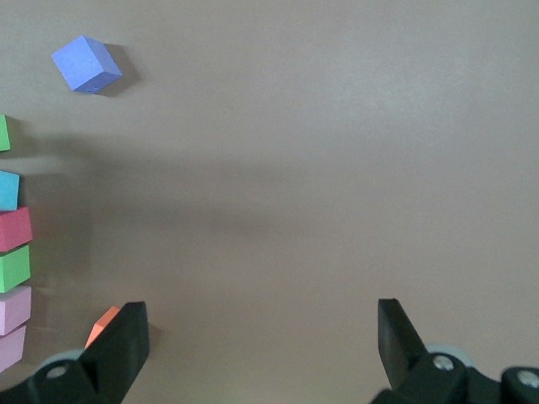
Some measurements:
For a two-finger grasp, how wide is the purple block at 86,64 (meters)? 0.076 meters
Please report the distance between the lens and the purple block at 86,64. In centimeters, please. 57.9 centimeters
